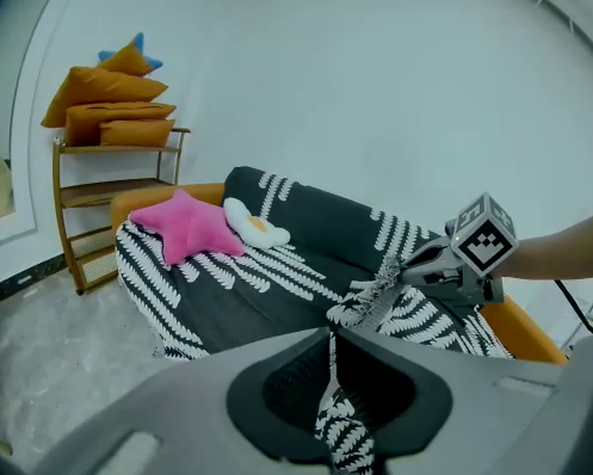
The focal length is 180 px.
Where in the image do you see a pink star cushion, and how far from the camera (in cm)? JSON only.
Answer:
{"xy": [189, 227], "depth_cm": 52.0}

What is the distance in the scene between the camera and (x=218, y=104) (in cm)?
95.8

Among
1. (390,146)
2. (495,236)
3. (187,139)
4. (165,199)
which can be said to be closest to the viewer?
(495,236)

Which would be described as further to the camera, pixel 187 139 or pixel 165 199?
pixel 187 139

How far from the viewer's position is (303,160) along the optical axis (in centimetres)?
87.9

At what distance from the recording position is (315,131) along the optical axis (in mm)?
821

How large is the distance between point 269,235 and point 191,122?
103.2 cm

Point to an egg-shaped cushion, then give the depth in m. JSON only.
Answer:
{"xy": [257, 227], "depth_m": 0.704}

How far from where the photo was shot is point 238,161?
100.9 cm

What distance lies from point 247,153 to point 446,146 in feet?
3.393

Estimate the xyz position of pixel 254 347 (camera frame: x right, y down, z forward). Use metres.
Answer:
(-0.022, 0.054, 0.082)

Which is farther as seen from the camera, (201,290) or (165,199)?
(165,199)

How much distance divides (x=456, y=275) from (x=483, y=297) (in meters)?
0.068

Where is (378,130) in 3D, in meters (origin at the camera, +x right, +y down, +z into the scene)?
(0.368, -0.508, 0.716)

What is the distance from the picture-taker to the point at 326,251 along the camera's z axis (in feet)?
2.726

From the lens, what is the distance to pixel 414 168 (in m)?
0.702

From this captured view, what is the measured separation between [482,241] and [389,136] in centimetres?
76.9

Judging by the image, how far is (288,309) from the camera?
0.457 metres

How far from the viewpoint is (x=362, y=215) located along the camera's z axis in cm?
78.7
